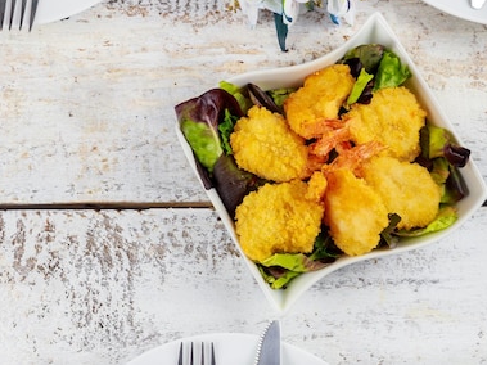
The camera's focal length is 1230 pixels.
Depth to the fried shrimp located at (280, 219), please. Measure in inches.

Roughly 30.9 inches

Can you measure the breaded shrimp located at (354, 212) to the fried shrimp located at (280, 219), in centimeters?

Roughly 4.6 centimeters

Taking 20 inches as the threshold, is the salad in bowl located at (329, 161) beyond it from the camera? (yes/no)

Yes

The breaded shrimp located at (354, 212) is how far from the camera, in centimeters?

Roughly 77.8 centimeters

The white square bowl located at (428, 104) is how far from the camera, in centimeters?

Roughly 81.0 centimeters

